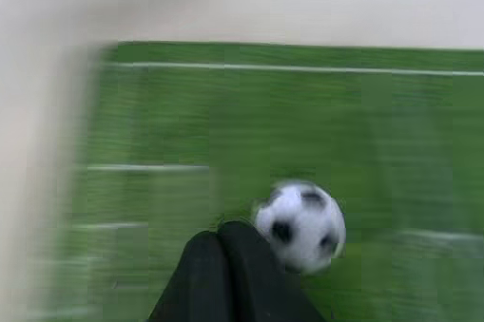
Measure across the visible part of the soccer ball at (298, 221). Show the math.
Actual size ~ 2.4 cm
Edge pixels: (271, 194), (334, 257)
Apparent size = sqrt((334 - 271)**2 + (257 - 194)**2) = 89 px
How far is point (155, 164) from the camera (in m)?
0.125
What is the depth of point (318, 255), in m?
0.094
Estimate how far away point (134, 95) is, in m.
0.140
